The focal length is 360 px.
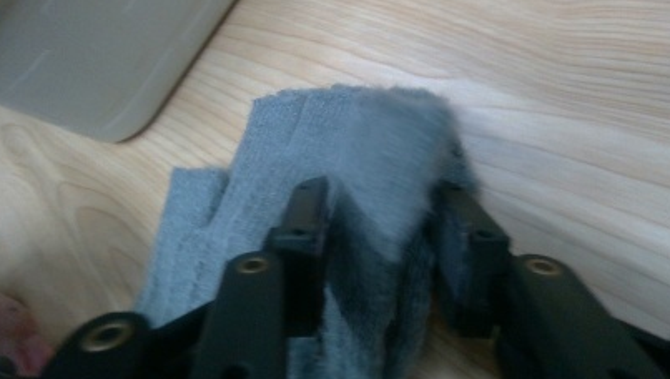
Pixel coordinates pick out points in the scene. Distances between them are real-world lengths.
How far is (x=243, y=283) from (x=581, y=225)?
0.089 metres

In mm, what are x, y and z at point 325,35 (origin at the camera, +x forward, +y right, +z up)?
(155, -4, 66)

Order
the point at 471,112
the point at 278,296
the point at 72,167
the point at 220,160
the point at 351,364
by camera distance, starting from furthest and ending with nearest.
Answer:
the point at 72,167 → the point at 220,160 → the point at 471,112 → the point at 351,364 → the point at 278,296

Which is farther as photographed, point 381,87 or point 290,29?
point 290,29

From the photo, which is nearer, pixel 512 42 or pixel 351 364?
pixel 351 364

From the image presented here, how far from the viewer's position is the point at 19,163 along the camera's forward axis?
0.224 m

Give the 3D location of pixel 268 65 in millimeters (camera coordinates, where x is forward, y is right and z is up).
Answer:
(163, -30, 56)

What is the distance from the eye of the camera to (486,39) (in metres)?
0.124

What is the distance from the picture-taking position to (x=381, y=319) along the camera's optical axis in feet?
0.275

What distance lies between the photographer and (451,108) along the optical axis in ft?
0.398

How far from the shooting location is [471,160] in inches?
4.36

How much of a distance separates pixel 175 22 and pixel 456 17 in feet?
0.401

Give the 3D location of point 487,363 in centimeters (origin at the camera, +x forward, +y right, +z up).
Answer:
(9.4, 4.1, -4.6)

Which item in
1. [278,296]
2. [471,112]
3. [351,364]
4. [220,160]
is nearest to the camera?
[278,296]

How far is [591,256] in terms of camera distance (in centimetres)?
9.2

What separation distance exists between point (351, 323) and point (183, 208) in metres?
0.077

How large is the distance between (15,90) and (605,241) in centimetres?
20.3

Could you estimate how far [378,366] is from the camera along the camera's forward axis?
0.083m

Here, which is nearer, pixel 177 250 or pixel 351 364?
pixel 351 364

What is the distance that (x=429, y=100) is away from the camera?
12.0cm

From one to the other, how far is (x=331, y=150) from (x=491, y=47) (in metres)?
0.069

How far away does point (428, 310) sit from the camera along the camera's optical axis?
87 millimetres
